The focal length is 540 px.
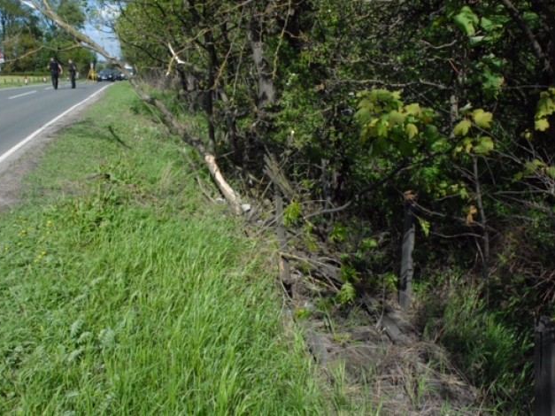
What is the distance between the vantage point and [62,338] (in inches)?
137

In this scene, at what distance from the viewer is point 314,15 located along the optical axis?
6816 mm

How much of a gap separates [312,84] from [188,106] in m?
7.91

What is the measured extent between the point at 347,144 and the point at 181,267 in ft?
9.45

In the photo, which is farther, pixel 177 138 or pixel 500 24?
pixel 177 138

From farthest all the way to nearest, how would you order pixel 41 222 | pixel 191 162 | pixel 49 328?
pixel 191 162 → pixel 41 222 → pixel 49 328

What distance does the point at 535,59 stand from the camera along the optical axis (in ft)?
15.1

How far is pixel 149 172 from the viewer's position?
7914 mm

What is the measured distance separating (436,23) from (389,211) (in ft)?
9.47

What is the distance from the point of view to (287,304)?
508 cm

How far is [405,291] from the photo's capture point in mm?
5455

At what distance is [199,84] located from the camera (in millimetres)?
9447

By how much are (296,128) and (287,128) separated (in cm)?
23

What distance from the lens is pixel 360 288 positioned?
5654 mm

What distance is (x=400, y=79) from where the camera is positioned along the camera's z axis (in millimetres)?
5615

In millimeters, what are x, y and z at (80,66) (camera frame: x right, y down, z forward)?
(-19678, -14139, 53752)

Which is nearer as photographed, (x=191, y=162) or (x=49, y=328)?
(x=49, y=328)

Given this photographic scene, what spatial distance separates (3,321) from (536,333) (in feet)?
11.0

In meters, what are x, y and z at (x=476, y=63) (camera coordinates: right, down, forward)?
(1.50, -1.09, 4.15)

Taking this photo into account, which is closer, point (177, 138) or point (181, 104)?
point (177, 138)

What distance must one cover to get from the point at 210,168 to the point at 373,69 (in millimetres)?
3020

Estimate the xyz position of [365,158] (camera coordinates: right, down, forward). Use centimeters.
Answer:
(100, -56, 625)

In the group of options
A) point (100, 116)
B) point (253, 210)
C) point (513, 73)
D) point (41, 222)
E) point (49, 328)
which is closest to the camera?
point (49, 328)
